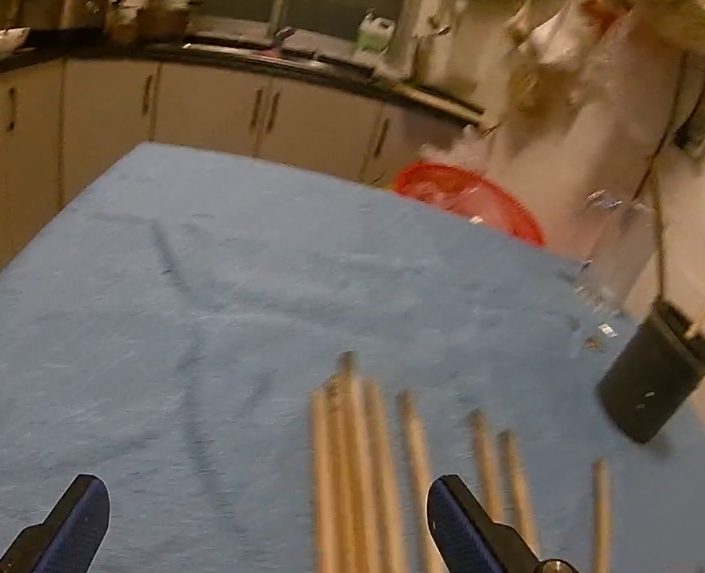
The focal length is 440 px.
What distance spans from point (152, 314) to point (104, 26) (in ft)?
4.99

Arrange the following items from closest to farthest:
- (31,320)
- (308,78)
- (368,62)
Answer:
(31,320) → (308,78) → (368,62)

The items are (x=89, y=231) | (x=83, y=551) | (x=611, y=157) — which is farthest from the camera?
(x=611, y=157)

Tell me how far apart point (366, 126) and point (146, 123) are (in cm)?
72.8

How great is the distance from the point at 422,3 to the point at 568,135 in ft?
3.63

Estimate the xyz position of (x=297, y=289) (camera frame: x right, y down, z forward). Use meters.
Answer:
(-0.038, 0.002, 0.308)

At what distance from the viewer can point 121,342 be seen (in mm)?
209

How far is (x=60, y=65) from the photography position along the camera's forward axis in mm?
1103

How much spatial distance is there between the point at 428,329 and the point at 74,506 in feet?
0.90

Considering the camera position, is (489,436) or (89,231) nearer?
(489,436)

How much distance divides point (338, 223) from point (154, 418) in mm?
290

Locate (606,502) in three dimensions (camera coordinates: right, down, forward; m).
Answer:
(0.174, 0.128, 0.229)

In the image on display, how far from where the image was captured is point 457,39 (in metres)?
1.64

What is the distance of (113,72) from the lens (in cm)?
119.1

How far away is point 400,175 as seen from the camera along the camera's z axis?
89.0 centimetres

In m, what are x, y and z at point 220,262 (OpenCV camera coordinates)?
(-0.092, -0.018, 0.304)

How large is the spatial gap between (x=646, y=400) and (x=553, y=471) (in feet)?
0.43

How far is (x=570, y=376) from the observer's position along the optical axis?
34.6 cm

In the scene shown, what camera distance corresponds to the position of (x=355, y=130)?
4.651 feet

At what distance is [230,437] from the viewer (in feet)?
0.61

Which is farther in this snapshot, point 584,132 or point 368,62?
point 368,62

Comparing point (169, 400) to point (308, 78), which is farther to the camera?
point (308, 78)

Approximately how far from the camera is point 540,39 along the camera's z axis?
0.89 metres
